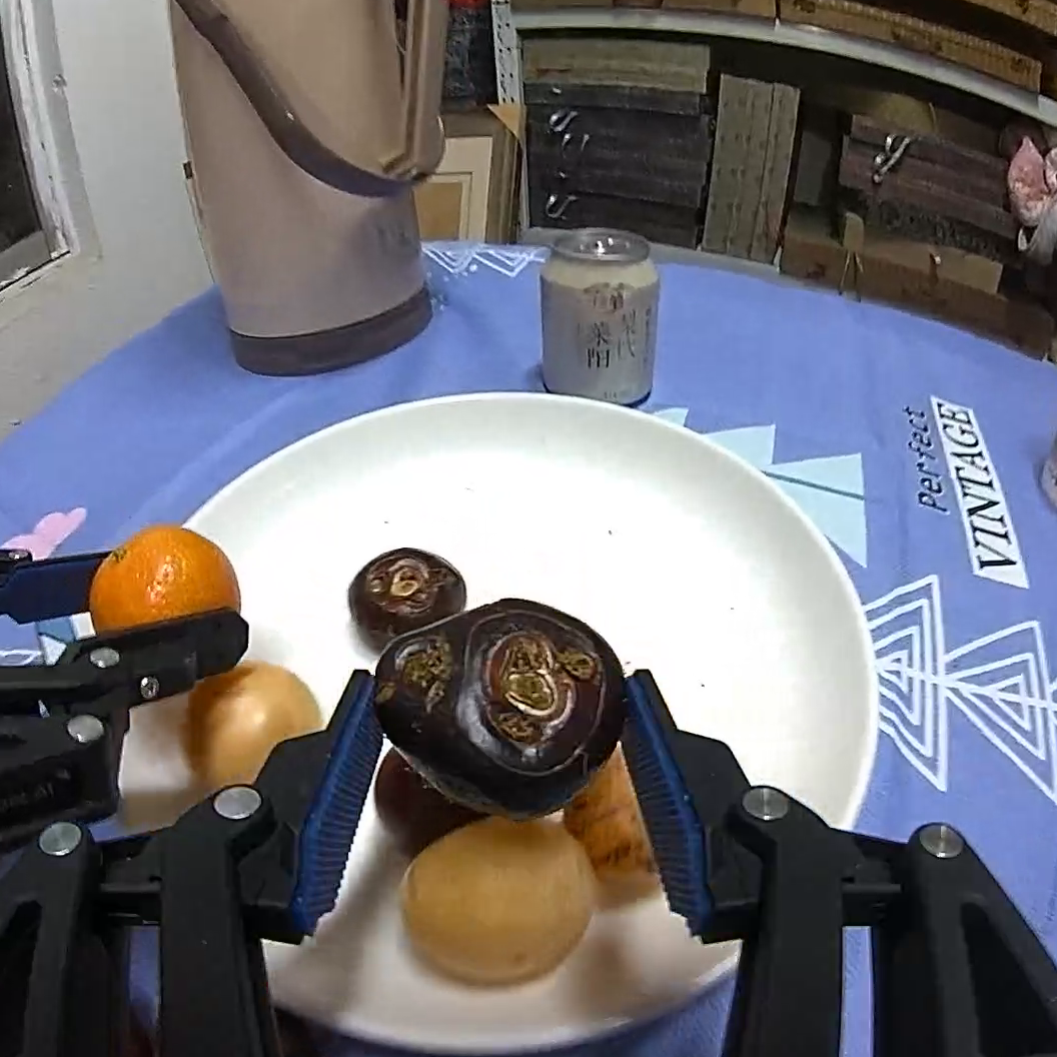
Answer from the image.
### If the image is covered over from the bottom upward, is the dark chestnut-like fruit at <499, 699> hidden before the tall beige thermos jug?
yes

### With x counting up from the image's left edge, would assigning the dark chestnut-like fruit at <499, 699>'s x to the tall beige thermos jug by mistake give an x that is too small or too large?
too large

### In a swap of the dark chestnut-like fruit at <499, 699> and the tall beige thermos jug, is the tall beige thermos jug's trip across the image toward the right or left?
right

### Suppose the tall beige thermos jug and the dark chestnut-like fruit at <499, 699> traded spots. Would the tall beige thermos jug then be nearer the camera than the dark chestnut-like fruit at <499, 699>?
yes

